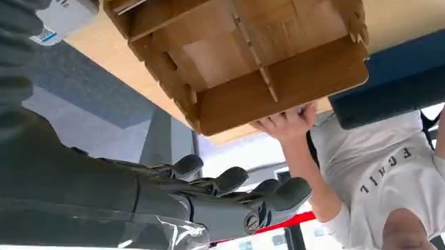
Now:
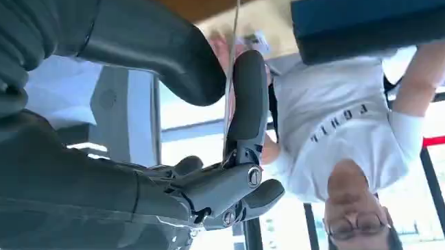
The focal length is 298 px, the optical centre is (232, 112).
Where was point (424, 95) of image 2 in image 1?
out of view
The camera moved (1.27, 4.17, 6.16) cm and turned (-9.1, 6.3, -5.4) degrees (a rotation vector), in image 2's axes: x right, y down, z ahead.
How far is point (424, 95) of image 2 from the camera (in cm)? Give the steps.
Match in image 1: out of view, so can't triangulate
Depth ~ 70.6 cm
